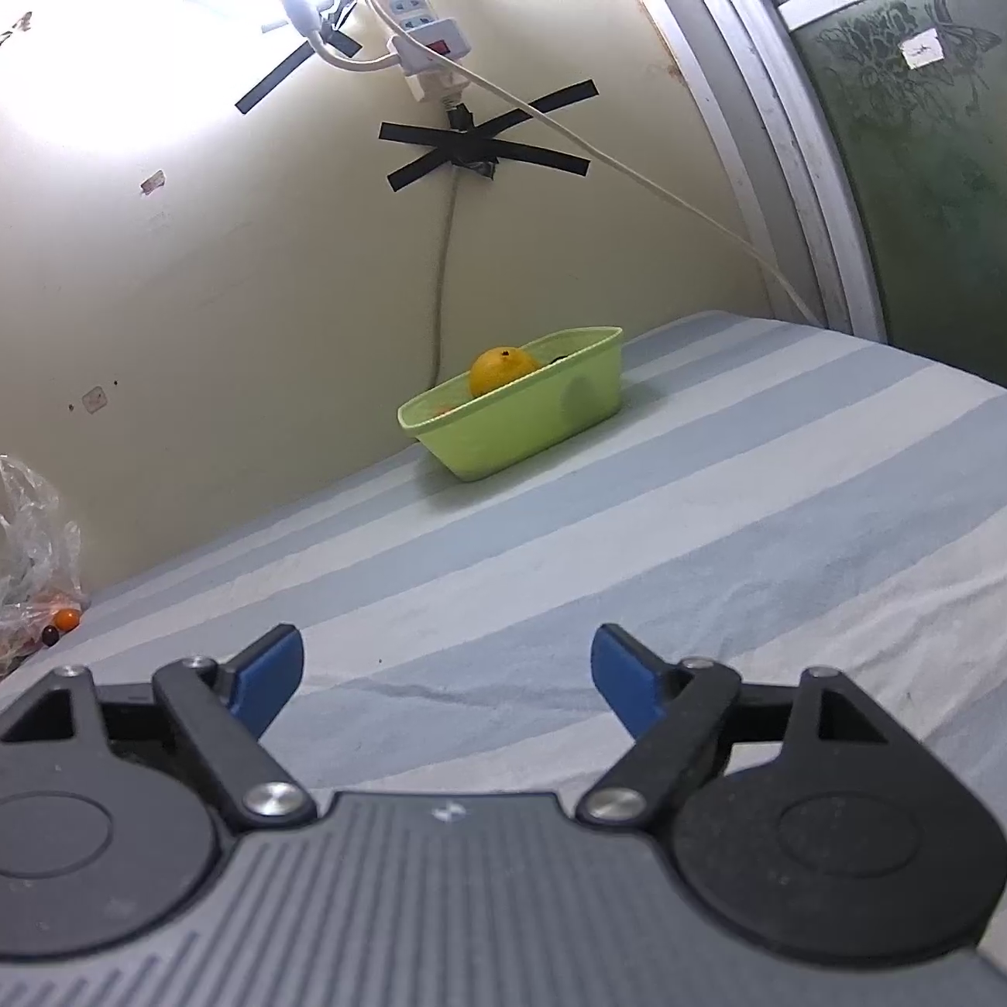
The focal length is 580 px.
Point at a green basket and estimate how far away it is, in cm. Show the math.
Position in the image: (490, 431)
Opposite edges: (426, 447), (620, 357)
Span in pixels = √((620 - 426)² + (447 - 357)²) = 214 px
True span ≈ 15.1 cm
Distance from the camera = focal length × true span / span in pixels = 580 × 15.1 / 214 = 40.9 cm
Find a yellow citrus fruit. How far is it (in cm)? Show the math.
Position in the image: (499, 365)
Opposite edges: (468, 380), (528, 353)
Span in pixels = √((528 - 468)² + (380 - 353)²) = 66 px
True span ≈ 5.6 cm
Distance from the camera = focal length × true span / span in pixels = 580 × 5.6 / 66 = 49.2 cm
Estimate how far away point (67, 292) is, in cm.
53.5
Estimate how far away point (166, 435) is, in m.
0.609
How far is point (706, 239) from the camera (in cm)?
52.8
